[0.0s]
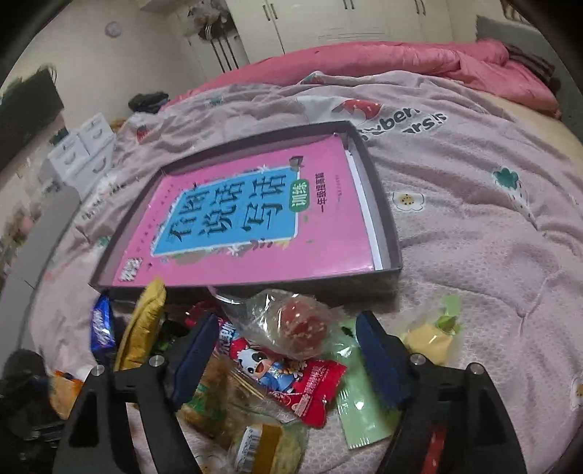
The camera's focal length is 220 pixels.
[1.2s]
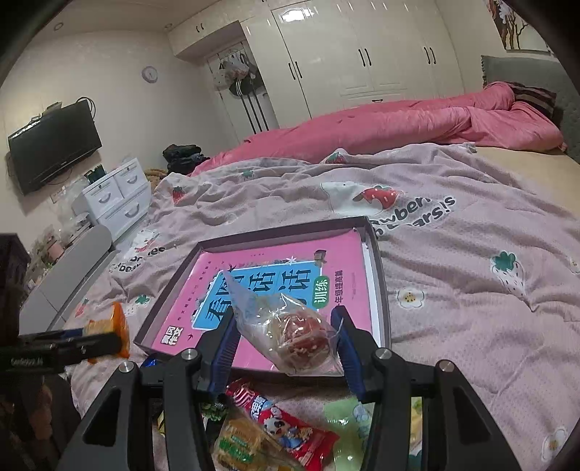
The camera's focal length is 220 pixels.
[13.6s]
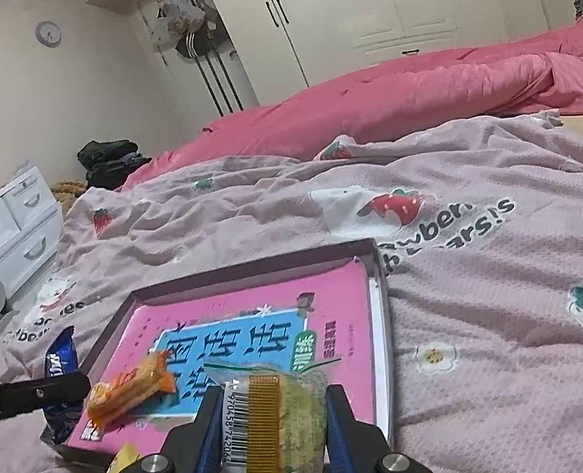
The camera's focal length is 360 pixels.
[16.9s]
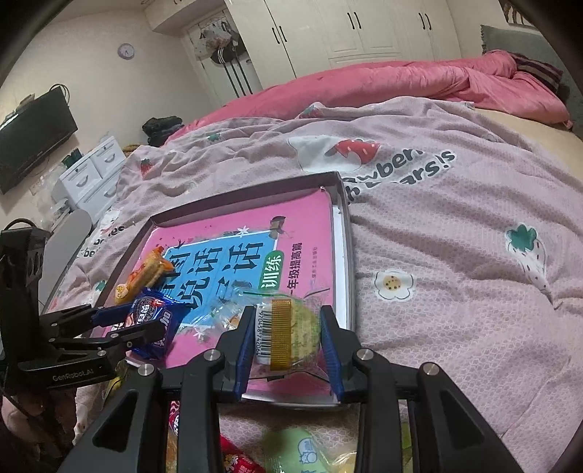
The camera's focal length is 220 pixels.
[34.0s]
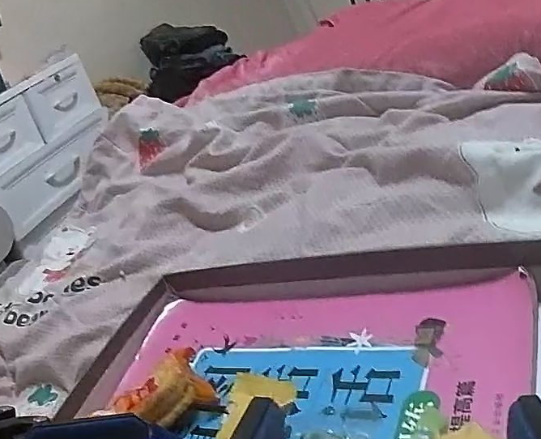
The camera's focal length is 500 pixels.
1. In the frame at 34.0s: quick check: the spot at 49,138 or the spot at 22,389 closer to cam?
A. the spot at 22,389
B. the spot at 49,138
A. the spot at 22,389
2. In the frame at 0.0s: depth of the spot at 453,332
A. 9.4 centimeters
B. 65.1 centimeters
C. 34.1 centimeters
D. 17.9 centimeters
A. 9.4 centimeters
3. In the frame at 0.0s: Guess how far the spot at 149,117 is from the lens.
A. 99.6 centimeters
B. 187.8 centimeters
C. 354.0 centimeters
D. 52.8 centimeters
D. 52.8 centimeters
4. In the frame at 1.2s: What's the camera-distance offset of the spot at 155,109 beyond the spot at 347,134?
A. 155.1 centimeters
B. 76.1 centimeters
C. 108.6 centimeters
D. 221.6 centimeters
C. 108.6 centimeters
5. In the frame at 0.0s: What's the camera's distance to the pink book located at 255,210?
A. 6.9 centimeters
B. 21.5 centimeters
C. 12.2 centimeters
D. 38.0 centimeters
B. 21.5 centimeters
